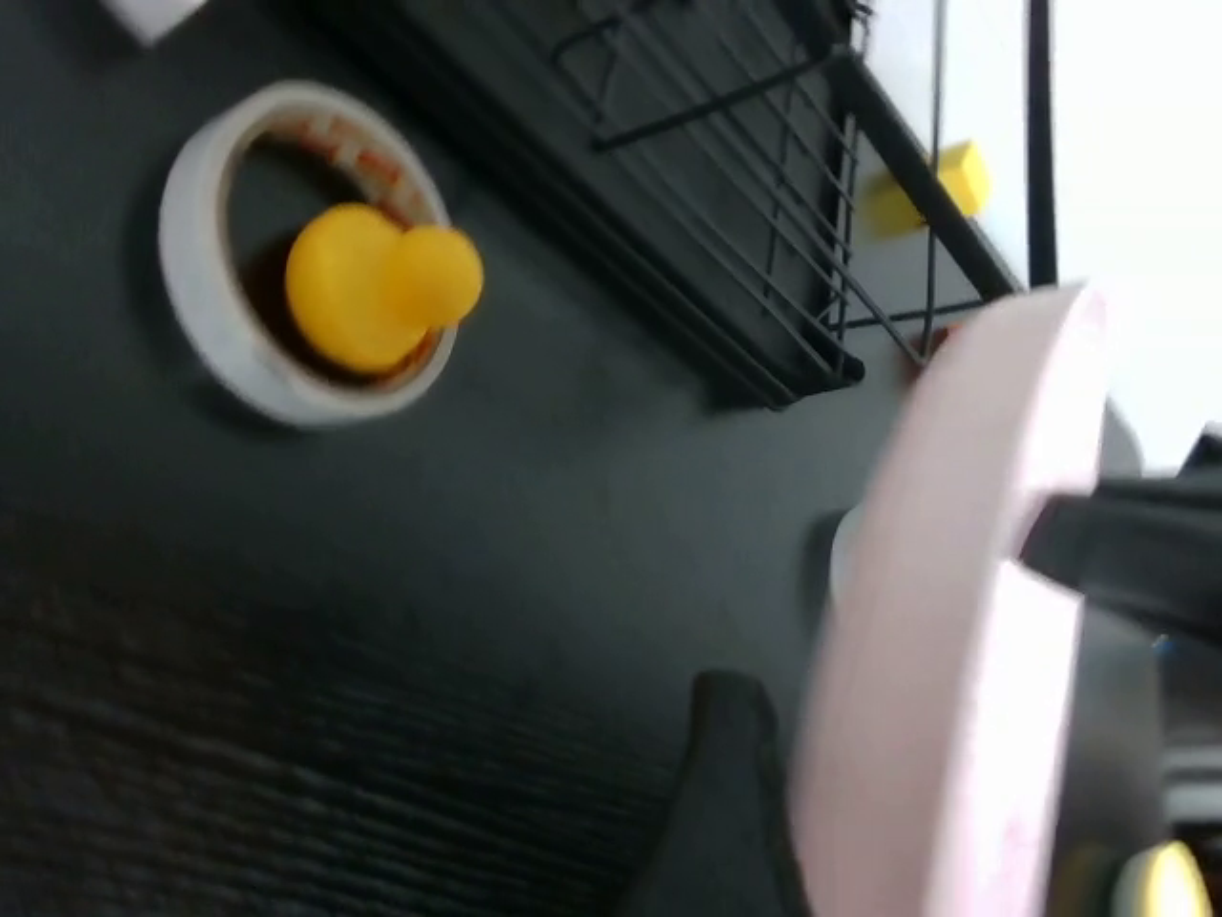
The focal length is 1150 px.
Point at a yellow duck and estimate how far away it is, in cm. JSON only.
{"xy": [371, 285], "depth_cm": 33.2}
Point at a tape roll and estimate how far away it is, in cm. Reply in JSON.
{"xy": [319, 119], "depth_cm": 34.0}
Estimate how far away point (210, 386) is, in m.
0.314
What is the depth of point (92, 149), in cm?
29.9
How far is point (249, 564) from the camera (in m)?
0.314
